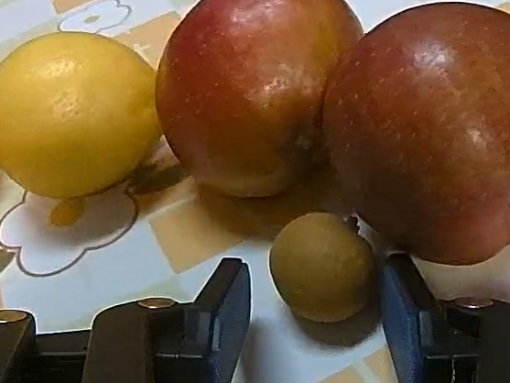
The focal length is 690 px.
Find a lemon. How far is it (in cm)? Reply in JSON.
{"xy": [70, 102], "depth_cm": 20.1}
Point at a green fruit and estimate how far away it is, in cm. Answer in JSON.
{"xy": [324, 267], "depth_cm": 15.7}
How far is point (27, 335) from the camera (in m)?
0.086
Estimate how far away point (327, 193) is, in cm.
20.5
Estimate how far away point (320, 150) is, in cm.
18.8
